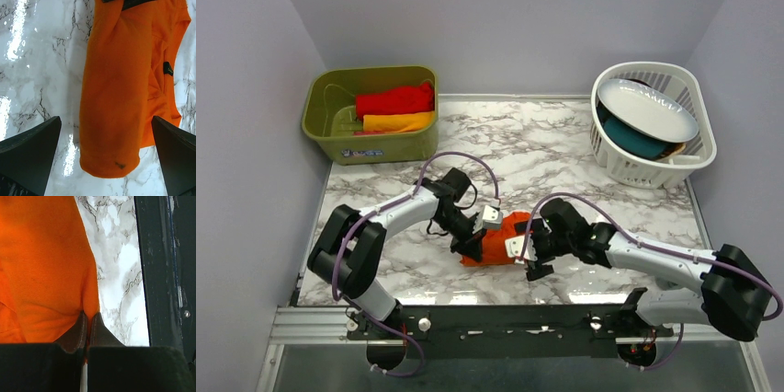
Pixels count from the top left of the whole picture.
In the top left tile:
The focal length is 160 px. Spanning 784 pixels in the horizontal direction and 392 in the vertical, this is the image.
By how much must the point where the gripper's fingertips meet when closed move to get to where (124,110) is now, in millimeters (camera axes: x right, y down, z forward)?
(18, -9, 1)

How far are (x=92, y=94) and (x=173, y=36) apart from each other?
0.515 feet

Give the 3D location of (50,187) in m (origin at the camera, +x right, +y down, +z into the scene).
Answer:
(-0.059, 0.111, 0.202)

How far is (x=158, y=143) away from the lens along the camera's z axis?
0.13m

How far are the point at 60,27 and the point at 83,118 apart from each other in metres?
0.11

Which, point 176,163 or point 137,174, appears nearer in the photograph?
point 176,163

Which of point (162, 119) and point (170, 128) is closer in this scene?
point (170, 128)

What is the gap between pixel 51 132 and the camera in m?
0.13

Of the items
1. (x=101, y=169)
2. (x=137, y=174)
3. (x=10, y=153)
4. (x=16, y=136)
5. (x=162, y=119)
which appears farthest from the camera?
(x=137, y=174)

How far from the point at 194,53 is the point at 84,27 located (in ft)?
0.58

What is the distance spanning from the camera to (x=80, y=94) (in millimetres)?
201

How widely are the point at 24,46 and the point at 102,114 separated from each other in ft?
0.38

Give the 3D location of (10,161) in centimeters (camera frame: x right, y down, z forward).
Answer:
(-4.2, 3.0, 8.0)

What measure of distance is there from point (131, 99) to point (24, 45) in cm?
13.0

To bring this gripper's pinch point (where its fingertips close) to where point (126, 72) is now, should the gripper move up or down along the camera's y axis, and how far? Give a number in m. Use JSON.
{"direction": "up", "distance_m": 0.044}

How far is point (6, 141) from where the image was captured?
3.71 inches

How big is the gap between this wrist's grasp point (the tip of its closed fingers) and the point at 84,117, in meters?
0.02

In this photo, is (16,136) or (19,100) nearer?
(16,136)

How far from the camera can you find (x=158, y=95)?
8.58 inches

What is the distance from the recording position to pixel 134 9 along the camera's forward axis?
15.3 centimetres

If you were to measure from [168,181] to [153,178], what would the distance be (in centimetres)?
15.9

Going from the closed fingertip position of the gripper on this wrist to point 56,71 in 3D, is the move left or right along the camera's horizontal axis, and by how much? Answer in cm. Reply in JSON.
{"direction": "left", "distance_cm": 5.6}

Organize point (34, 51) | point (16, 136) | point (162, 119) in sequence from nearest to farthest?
point (16, 136), point (162, 119), point (34, 51)

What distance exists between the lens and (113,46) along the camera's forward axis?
141 mm

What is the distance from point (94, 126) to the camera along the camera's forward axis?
0.15 m

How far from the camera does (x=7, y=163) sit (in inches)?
3.08

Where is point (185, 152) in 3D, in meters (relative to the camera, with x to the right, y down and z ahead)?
(0.045, 0.028, 0.078)
